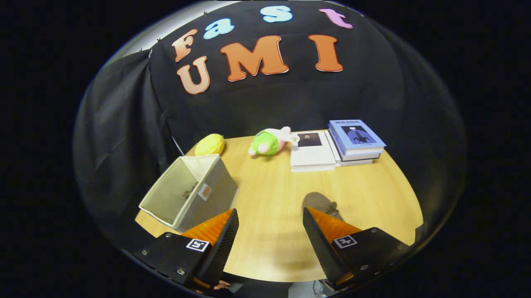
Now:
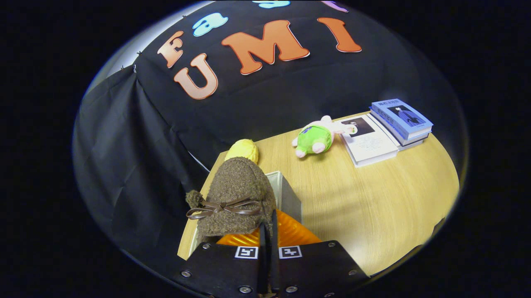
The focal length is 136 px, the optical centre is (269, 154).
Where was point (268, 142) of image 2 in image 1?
[236, 140]
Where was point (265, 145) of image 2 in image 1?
[233, 142]
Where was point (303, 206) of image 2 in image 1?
[238, 191]
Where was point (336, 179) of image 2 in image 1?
[270, 177]
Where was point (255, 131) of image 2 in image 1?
[231, 130]
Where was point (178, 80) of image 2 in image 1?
[179, 73]
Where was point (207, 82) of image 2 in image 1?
[201, 81]
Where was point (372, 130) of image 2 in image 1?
[320, 144]
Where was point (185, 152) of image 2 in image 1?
[169, 136]
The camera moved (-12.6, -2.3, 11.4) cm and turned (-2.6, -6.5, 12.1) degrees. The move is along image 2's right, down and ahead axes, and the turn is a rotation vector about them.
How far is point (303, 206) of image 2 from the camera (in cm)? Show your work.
Match in image 1: (238, 191)
Lens distortion: too large to triangulate
Depth ~ 35.7 cm
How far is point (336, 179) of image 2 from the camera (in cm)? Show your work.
Match in image 1: (270, 177)
Lens distortion: too large to triangulate
Depth ~ 37.6 cm
